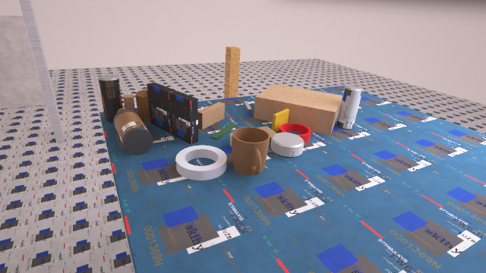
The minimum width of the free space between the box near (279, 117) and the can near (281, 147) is 6 centimetres.
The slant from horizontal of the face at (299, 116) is 90 deg.
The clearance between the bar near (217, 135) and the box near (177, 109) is 4 centimetres.
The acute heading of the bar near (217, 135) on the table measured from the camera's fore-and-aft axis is 26 deg.
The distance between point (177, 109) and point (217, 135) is 13 centimetres.
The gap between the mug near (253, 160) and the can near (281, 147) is 6 centimetres.
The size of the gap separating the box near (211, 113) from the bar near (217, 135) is 4 centimetres.
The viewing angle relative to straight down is 64 deg.
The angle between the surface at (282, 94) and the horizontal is 0 deg.
